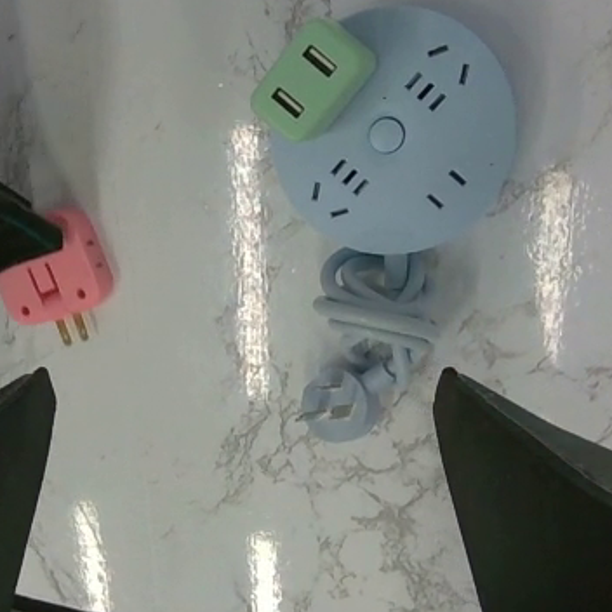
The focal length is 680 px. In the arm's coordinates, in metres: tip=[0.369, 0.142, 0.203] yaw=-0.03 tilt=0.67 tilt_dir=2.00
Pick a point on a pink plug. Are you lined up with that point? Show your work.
Pink plug: pixel (58, 286)
Spot straight below the gripper: (365, 247)
Gap right in the picture: about -0.169 m
Gap up in the picture: about -0.035 m
Picture right, in the arm's axes = (cos(yaw), sin(yaw)) = (cos(-0.03), sin(-0.03)) = (1.000, -0.030)
Picture up, in the arm's axes = (-sin(yaw), cos(yaw)) = (0.030, 1.000)
Move = gap right * picture right + gap up * picture up = -0.169 * (1.000, -0.030) + (-0.035) * (0.030, 1.000) = (-0.170, -0.030) m
New position = tip + move = (0.369, 0.142) + (-0.170, -0.030) = (0.199, 0.112) m
Length of the move = sqrt((-0.170)^2 + (-0.030)^2) = 0.173 m
Lined up (within 0.02 m)? 0.173 >= 0.02, so no
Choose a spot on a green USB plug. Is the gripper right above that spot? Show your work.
Green USB plug: pixel (325, 66)
Spot straight below the gripper: (365, 247)
Gap right in the picture: about -0.009 m
Gap up in the picture: about 0.072 m
Picture right, in the arm's axes = (cos(yaw), sin(yaw)) = (cos(-0.03), sin(-0.03)) = (1.000, -0.030)
Picture up, in the arm's axes = (-sin(yaw), cos(yaw)) = (0.030, 1.000)
Move = gap right * picture right + gap up * picture up = -0.009 * (1.000, -0.030) + 0.072 * (0.030, 1.000) = (-0.007, 0.072) m
New position = tip + move = (0.369, 0.142) + (-0.007, 0.072) = (0.362, 0.214) m
Length of the move = sqrt((-0.007)^2 + 0.072^2) = 0.072 m
Lined up (within 0.02 m)? 0.072 >= 0.02, so no
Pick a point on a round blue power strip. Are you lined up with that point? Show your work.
Round blue power strip: pixel (418, 155)
Spot straight below the gripper: (365, 247)
Gap right in the picture: about 0.020 m
Gap up in the picture: about 0.040 m
Picture right, in the arm's axes = (cos(yaw), sin(yaw)) = (cos(-0.03), sin(-0.03)) = (1.000, -0.030)
Picture up, in the arm's axes = (-sin(yaw), cos(yaw)) = (0.030, 1.000)
Move = gap right * picture right + gap up * picture up = 0.020 * (1.000, -0.030) + 0.040 * (0.030, 1.000) = (0.021, 0.039) m
New position = tip + move = (0.369, 0.142) + (0.021, 0.039) = (0.390, 0.181) m
Length of the move = sqrt(0.021^2 + 0.039^2) = 0.044 m
Lined up (within 0.02 m)? 0.044 >= 0.02, so no
